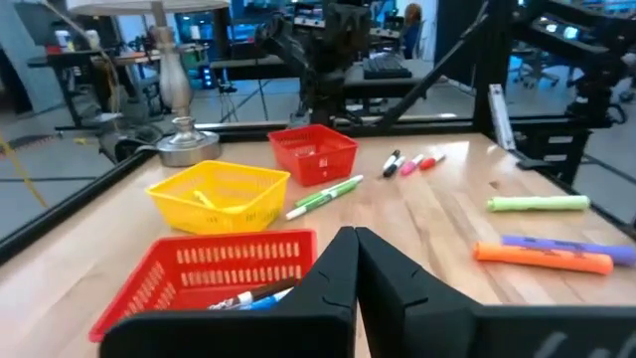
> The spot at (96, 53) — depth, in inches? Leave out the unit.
133.0
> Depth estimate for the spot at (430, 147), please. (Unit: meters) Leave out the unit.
0.661
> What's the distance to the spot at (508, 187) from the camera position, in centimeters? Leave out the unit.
48.5
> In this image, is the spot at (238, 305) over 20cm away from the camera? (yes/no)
yes
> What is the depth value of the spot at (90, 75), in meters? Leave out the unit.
3.423
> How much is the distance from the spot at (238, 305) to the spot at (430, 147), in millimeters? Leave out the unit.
518
